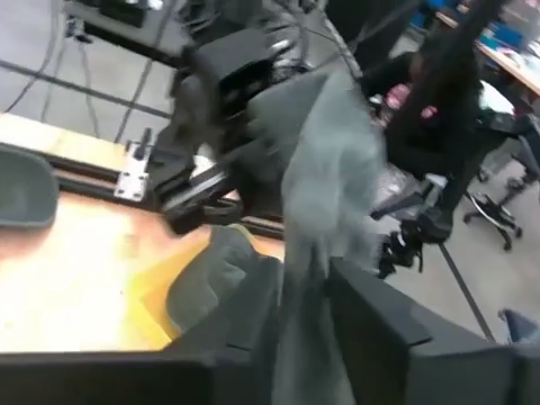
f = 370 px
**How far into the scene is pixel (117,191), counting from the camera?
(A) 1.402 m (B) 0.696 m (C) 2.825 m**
B

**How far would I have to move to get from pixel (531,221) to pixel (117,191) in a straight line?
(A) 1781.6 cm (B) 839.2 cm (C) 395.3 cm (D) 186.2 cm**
C

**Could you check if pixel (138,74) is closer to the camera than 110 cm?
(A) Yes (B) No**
B

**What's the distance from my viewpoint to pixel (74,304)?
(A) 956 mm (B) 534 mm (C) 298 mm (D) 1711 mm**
B

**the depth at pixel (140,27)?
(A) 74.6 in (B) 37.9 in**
B

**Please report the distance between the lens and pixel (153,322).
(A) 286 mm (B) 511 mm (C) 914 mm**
B

